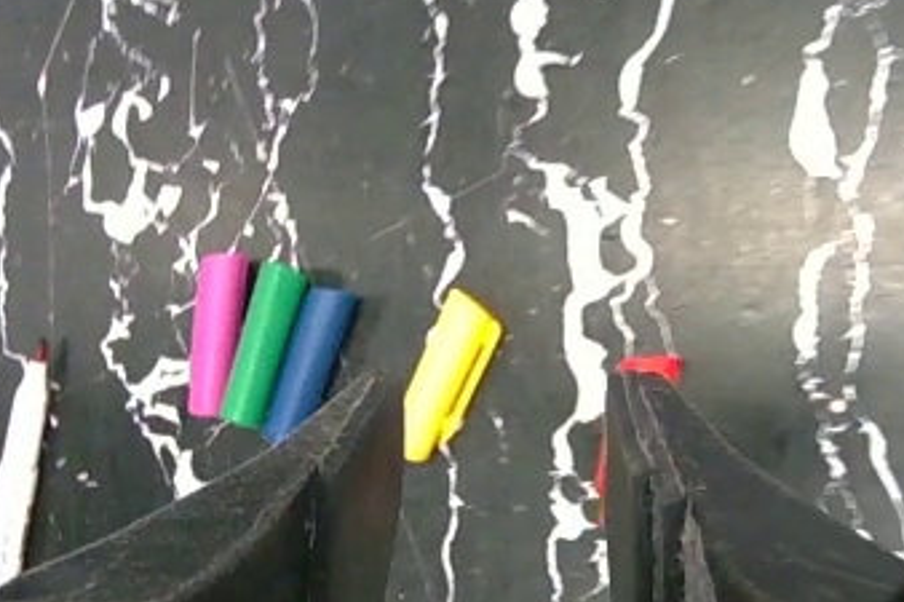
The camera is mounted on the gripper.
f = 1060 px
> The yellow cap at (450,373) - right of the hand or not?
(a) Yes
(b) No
b
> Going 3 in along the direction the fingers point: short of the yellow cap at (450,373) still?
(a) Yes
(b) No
b
